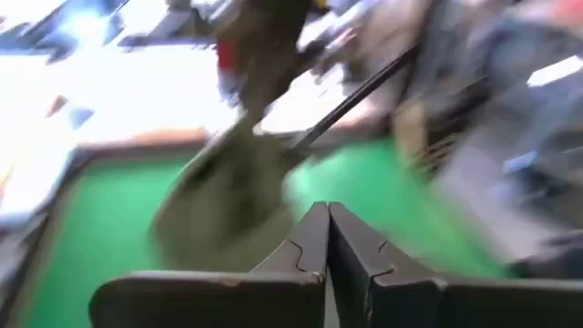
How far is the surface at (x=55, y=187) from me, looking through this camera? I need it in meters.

about 0.549 m

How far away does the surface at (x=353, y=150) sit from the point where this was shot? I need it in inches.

about 28.9 in

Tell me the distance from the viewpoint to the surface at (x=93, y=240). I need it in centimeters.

about 48.3 cm

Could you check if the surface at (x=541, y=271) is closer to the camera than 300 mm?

nope

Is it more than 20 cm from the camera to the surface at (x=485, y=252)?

yep

